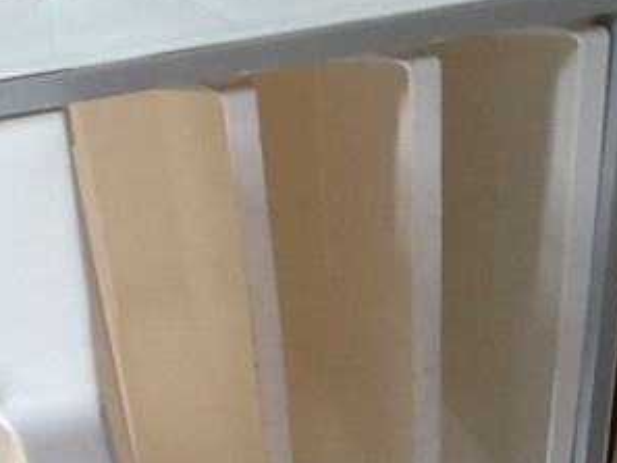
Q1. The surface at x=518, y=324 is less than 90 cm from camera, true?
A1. Yes

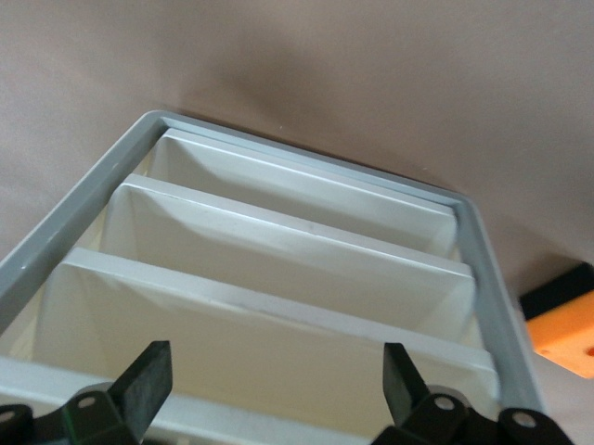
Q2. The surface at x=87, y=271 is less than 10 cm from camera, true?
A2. No

